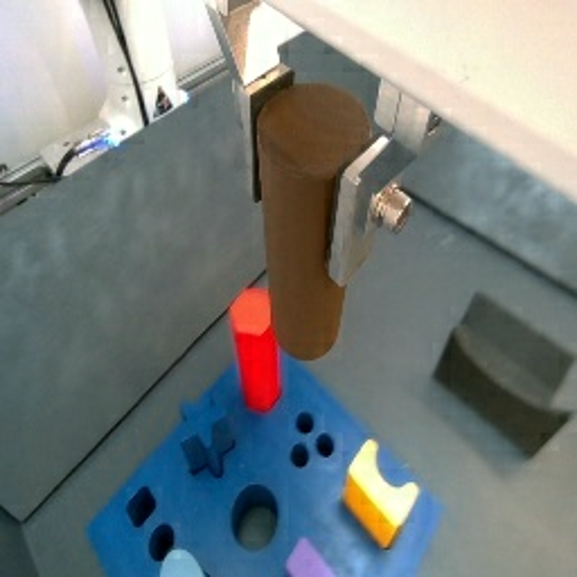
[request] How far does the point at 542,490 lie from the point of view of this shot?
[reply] Approximately 369 millimetres.
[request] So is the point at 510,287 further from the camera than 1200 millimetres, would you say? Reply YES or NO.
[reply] NO
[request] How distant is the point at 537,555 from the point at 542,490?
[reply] Estimated: 53 millimetres.
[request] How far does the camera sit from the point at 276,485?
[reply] Somewhere near 330 millimetres.
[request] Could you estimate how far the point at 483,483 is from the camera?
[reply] The point at 483,483 sits about 374 millimetres away.
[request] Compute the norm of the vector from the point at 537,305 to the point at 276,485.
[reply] My estimate is 420 millimetres.
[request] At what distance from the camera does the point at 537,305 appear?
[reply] Roughly 494 millimetres from the viewpoint.
